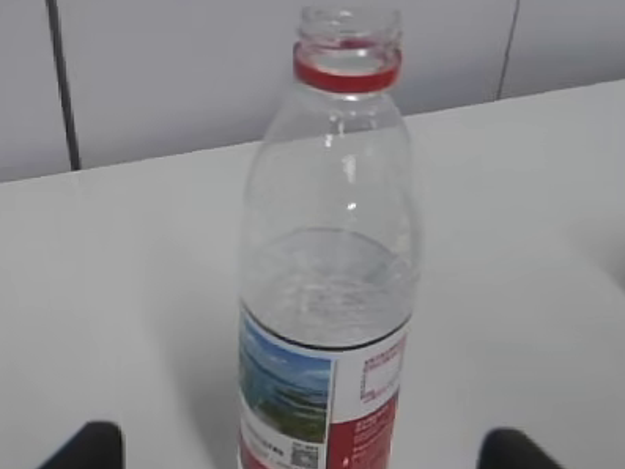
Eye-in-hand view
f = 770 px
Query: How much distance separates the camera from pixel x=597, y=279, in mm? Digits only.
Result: 488
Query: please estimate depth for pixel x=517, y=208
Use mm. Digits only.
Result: 552
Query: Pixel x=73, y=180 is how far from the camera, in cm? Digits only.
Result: 55.7
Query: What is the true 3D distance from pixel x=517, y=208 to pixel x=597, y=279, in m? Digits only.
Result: 0.086
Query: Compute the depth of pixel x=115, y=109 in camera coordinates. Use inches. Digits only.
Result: 23.9
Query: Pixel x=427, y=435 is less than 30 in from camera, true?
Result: yes
